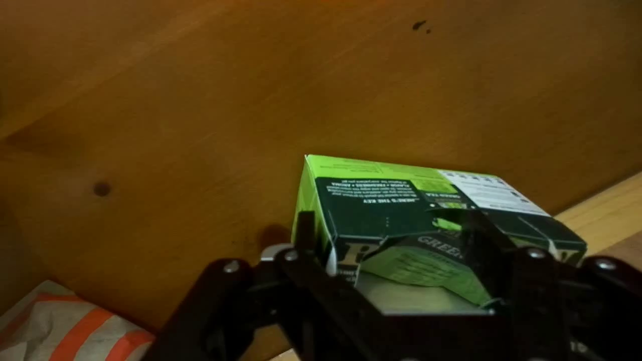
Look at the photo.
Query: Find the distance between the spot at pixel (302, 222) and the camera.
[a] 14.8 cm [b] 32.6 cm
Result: a
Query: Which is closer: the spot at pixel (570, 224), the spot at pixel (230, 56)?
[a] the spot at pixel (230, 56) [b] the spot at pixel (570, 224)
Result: a
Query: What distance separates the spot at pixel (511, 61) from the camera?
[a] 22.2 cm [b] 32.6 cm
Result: a
